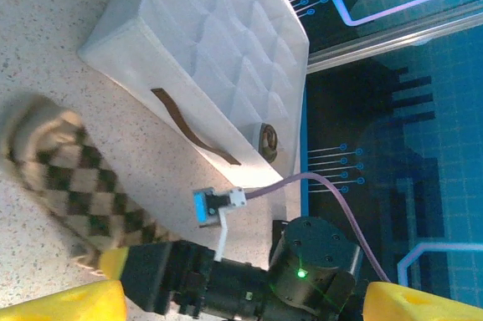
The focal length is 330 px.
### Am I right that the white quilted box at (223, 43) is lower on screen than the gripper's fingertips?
No.

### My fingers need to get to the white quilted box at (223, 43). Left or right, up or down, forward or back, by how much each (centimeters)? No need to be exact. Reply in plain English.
3 centimeters to the left, 4 centimeters up and 40 centimeters forward to reach the white quilted box.

